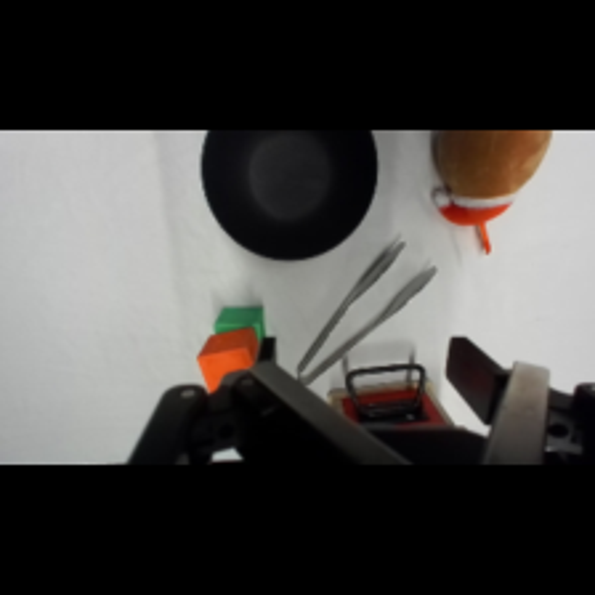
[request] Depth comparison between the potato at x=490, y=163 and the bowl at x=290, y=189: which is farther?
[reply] bowl
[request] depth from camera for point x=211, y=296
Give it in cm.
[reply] 41.7
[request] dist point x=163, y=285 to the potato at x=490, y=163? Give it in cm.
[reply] 38.6
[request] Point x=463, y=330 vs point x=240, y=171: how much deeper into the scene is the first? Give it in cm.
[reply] 7.4
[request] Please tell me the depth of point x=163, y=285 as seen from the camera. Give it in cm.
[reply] 41.2
